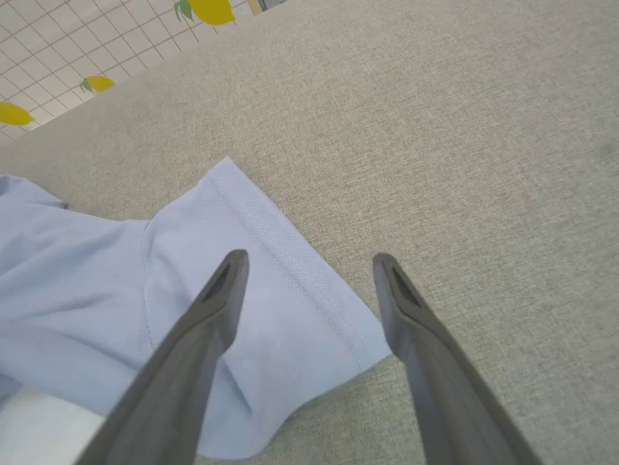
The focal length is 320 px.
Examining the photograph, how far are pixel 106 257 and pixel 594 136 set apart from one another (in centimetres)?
28.9

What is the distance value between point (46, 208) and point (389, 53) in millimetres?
270

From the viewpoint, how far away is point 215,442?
0.455 ft

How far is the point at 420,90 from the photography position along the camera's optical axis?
20.5 cm

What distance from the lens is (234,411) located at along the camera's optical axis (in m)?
0.144

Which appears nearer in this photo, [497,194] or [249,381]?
[249,381]

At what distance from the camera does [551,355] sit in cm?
13.3

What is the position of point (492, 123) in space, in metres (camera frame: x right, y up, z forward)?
(0.106, 0.064, 0.186)

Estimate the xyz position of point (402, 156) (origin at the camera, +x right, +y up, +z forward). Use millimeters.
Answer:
(54, 44, 186)

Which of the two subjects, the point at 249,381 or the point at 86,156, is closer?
the point at 249,381

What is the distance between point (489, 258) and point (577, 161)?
2.94 inches

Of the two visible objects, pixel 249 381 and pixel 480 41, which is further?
pixel 480 41

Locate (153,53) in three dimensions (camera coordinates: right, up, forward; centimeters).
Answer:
(-38.1, 43.9, 75.0)

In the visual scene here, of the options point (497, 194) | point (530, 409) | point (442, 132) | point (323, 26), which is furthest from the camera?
point (323, 26)

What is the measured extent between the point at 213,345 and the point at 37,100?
1.027 meters

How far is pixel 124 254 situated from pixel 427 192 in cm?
18.3

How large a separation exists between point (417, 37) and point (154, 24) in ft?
2.377

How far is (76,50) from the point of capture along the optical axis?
0.697m

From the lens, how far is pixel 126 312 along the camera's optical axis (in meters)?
0.170

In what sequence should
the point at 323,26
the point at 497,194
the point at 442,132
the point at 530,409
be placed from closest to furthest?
the point at 530,409 → the point at 497,194 → the point at 442,132 → the point at 323,26

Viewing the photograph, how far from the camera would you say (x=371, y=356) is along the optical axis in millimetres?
145

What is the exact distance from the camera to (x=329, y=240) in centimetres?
17.3

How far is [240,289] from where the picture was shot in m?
0.096
